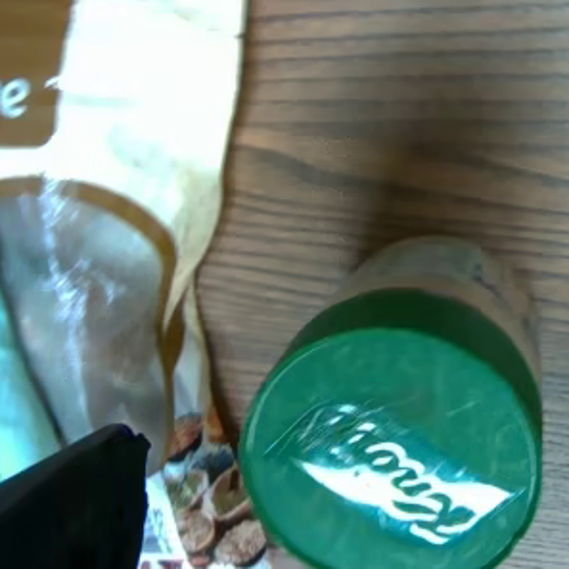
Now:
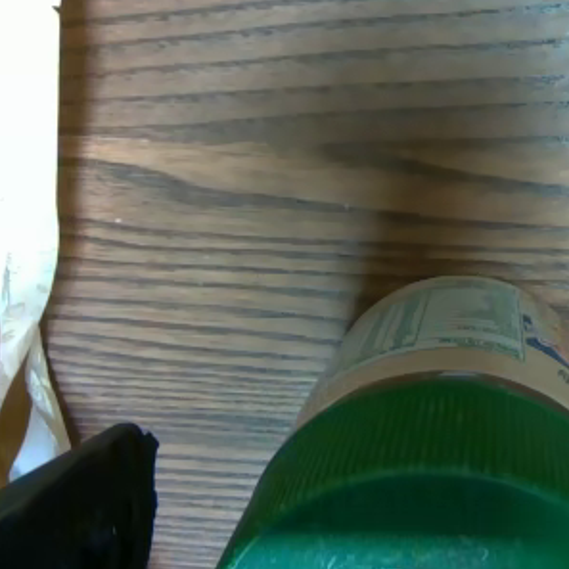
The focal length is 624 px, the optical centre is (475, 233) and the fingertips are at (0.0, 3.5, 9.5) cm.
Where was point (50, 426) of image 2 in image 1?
[197, 345]
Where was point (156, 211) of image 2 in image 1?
[286, 187]
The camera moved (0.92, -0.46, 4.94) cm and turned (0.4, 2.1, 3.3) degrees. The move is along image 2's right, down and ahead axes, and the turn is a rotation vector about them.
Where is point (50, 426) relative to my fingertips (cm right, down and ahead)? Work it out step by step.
Same point in image 1: (197, 345)
Lens distortion: small
With the camera's turn undone = (197, 345) rotated by (-0.4, -2.1, -3.3) degrees = (176, 368)
Shift in x = 176 − 50 = 126 px
Pixels from centre = 176 − 475 = -299 px
Depth = (focal length × move right − pixels from centre × move ahead) / shift = (624 × 0.92 − (-299) × 4.94) / 126 = (574.08 − (-1477.06)) / 126 = 2051.14 / 126 = 16.3 cm
Right of the camera = (x − centre x) × depth / focal length = (50 − 475) × 16.3 / 624 = -11.1 cm
Down from the camera = (y − centre y) × depth / focal length = (426 − 233) × 16.3 / 624 = 5.0 cm
Offset = (right, down, depth) − fingertips = (-11.1, 5.0, 16.3) − (0.0, 3.5, 9.5) = (-11.1, 1.5, 6.8) cm
If I closed now, would that point be between the fingertips? no
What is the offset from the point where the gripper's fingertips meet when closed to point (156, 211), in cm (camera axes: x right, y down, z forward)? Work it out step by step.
Same point in image 1: (286, 187)
Lens distortion: small
With the camera's turn undone = (286, 187) rotated by (-0.4, -2.1, -3.3) degrees = (259, 203)
Shift in x = 259 − 156 = 103 px
Pixels from centre = 259 − 475 = -216 px
Depth = (focal length × move right − pixels from centre × move ahead) / shift = (624 × 0.92 − (-216) × 4.94) / 103 = (574.08 − (-1067.04)) / 103 = 1641.12 / 103 = 15.9 cm
Right of the camera = (x − centre x) × depth / focal length = (156 − 475) × 15.9 / 624 = -8.1 cm
Down from the camera = (y − centre y) × depth / focal length = (211 − 233) × 15.9 / 624 = -0.6 cm
Offset = (right, down, depth) − fingertips = (-8.1, -0.6, 15.9) − (0.0, 3.5, 9.5) = (-8.1, -4.1, 6.4) cm
If I closed now, would that point be between the fingertips? no
